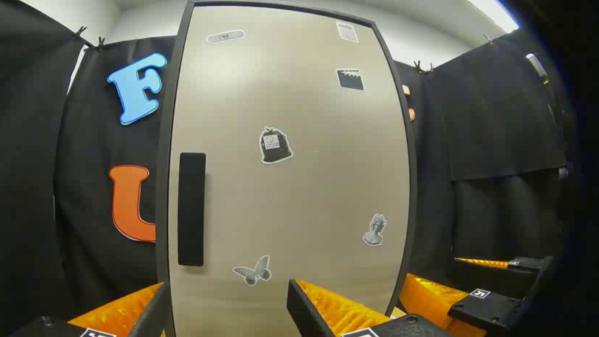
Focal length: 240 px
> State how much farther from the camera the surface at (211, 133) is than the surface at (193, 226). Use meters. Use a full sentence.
The depth of the surface at (211, 133) exceeds that of the surface at (193, 226) by 0.040 m.
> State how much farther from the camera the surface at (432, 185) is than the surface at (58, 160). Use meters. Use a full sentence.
The depth of the surface at (432, 185) exceeds that of the surface at (58, 160) by 0.392 m.
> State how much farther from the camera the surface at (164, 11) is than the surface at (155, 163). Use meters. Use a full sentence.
The depth of the surface at (164, 11) exceeds that of the surface at (155, 163) by 0.186 m.
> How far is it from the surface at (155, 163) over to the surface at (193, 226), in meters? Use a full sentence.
distance from the surface at (155, 163) to the surface at (193, 226) is roughly 0.547 m
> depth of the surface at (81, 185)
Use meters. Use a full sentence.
From the look of it, the surface at (81, 185) is 0.534 m from the camera.
